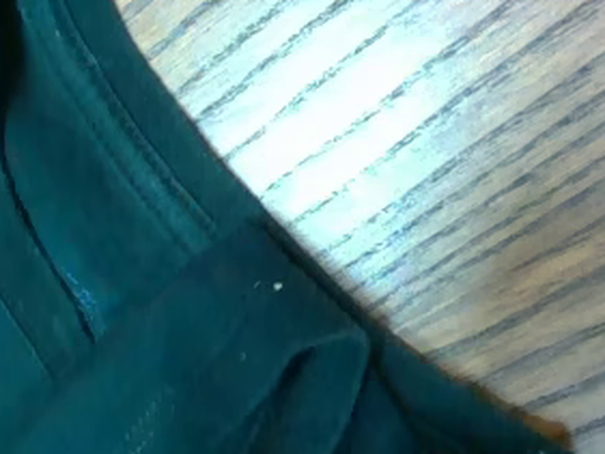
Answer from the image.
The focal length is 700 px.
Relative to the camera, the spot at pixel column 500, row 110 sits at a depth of 14.8 centimetres.
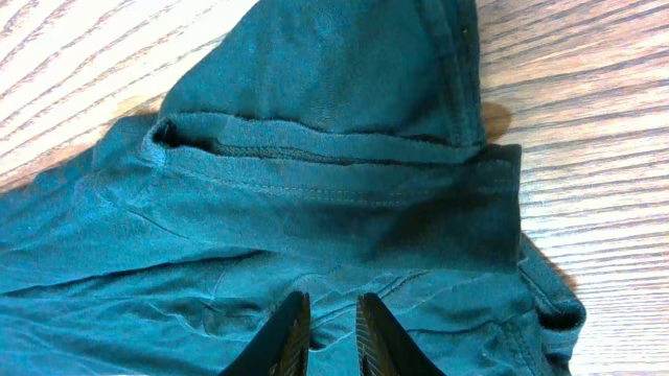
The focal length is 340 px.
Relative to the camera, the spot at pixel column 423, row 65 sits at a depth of 11.6 centimetres.
